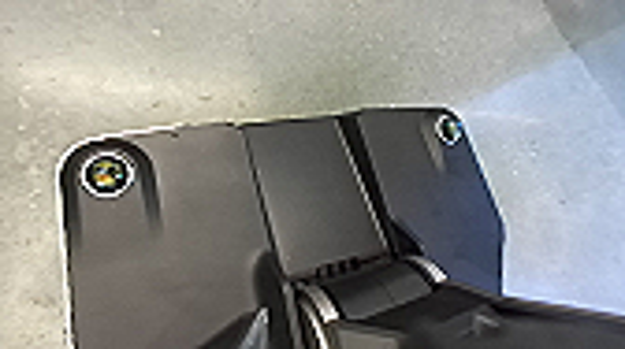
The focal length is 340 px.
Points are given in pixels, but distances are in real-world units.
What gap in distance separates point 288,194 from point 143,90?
44.3 cm

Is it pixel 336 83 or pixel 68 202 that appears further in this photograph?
pixel 336 83

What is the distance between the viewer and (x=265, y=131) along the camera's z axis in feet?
1.80

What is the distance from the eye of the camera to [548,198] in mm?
1142

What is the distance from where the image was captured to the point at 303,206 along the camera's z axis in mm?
514

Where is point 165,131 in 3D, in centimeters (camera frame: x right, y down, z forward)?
(-19.3, -5.6, 44.4)

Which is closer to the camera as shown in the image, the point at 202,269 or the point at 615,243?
the point at 202,269

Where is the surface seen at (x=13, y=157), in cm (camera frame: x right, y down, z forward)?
(-55.5, -3.1, 62.4)

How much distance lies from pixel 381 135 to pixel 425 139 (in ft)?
0.30

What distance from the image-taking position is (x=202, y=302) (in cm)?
40.2

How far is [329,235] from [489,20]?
3.659 feet

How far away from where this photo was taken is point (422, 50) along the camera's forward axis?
104.8cm

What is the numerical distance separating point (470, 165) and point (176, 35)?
688 mm

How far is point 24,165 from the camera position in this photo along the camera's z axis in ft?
2.06

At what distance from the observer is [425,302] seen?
1.174 ft

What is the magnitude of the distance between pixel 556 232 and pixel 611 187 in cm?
40.2

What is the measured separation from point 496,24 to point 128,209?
4.355ft

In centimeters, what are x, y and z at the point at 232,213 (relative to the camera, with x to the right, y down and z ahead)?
(-10.5, 5.2, 44.2)

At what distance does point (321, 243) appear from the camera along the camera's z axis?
19.62 inches

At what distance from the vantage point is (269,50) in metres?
0.85

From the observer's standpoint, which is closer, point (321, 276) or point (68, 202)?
point (68, 202)

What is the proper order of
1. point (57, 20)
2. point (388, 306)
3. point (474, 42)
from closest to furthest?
point (388, 306) < point (57, 20) < point (474, 42)

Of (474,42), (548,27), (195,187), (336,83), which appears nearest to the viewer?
(195,187)
